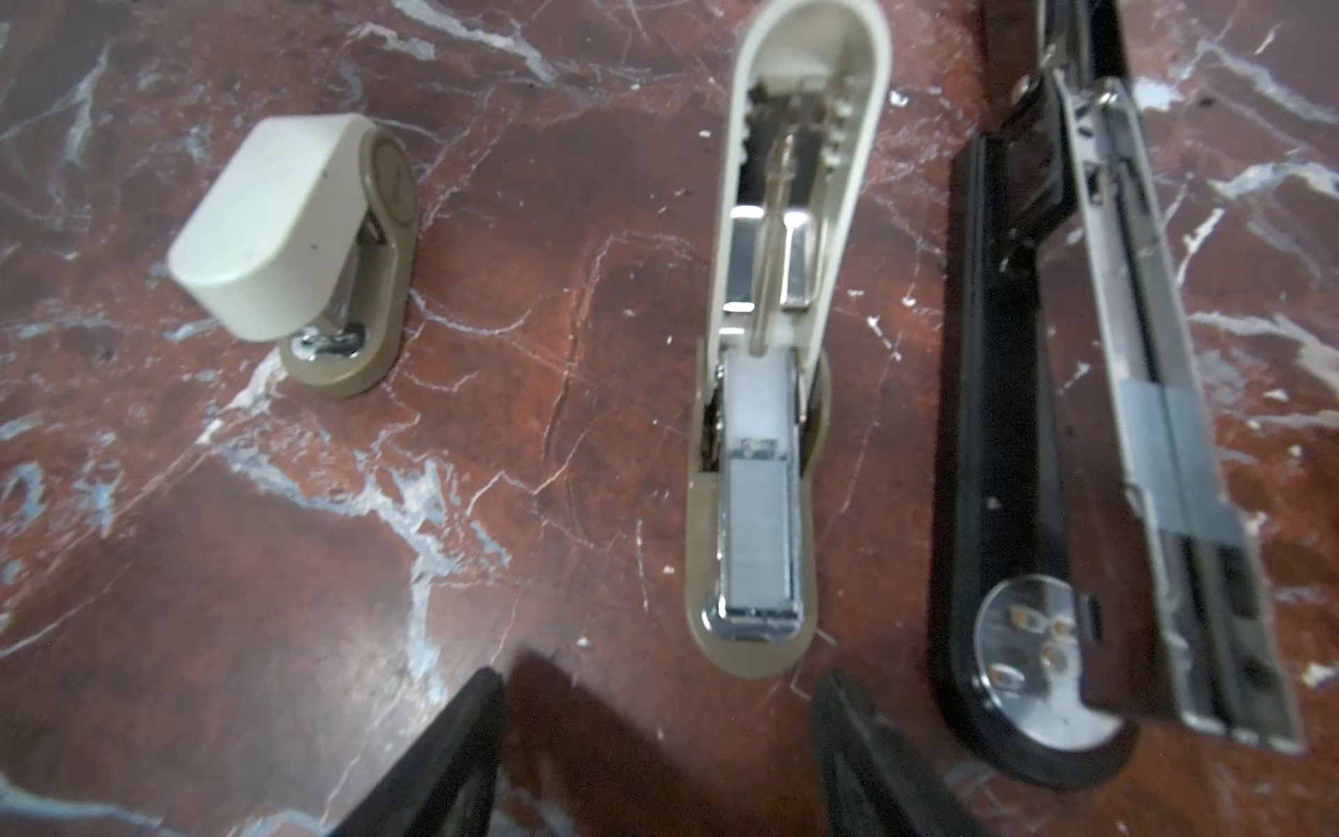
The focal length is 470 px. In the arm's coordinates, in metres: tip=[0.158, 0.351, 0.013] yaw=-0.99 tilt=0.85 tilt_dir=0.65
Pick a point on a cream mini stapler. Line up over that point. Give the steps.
Cream mini stapler: at (764, 405)
Going straight down, the gripper lands at: (649, 688)
Error right in the picture: about 0.025 m
Error up in the picture: about 0.051 m
Picture right, in the arm's axes = (cos(yaw), sin(yaw)) = (cos(-0.99), sin(-0.99)) = (0.549, -0.836)
Picture up, in the arm's axes = (-sin(yaw), cos(yaw)) = (0.836, 0.549)
Move = error right * picture right + error up * picture up = 0.025 * (0.549, -0.836) + 0.051 * (0.836, 0.549) = (0.056, 0.007) m
Target = tip + move = (0.158, 0.351) + (0.056, 0.007) = (0.214, 0.358) m
Distance to move = sqrt(0.056^2 + 0.007^2) = 0.056 m
Lined up before the move (within 0.02 m)? 0.056 >= 0.02, so no
